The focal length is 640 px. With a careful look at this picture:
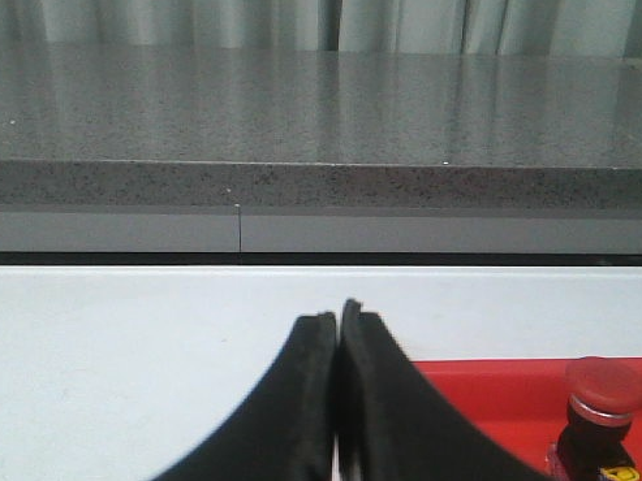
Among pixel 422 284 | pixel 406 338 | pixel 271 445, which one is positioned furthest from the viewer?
pixel 422 284

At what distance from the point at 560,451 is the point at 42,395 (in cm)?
30.8

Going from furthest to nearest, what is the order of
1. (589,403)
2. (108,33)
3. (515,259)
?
(108,33)
(515,259)
(589,403)

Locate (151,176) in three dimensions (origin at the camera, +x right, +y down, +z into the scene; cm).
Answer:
(-14.2, -5.4, 53.8)

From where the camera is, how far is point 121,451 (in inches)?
14.61

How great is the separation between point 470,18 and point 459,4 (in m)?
0.040

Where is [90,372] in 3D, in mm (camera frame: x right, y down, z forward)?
(-153, 87, 437)

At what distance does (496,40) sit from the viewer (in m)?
1.174

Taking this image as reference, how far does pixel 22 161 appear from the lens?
533 mm

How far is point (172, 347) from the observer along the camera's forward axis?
463 mm

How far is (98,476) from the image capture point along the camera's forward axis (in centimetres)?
35.5

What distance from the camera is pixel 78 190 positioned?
0.544m

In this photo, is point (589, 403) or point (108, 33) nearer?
point (589, 403)

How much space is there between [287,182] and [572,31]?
89.3 cm

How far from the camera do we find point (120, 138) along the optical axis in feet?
1.943

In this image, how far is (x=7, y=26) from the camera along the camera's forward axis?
1.115 meters

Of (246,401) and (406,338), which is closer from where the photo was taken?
(246,401)

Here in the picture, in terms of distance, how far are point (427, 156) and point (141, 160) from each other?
0.809ft

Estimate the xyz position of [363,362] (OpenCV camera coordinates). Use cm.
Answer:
(0.7, 1.9, 9.9)

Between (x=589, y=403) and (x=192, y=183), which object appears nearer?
(x=589, y=403)

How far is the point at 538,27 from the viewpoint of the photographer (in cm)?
118.4

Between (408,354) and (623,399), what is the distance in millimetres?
182

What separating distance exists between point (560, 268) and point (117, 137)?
42.7 centimetres
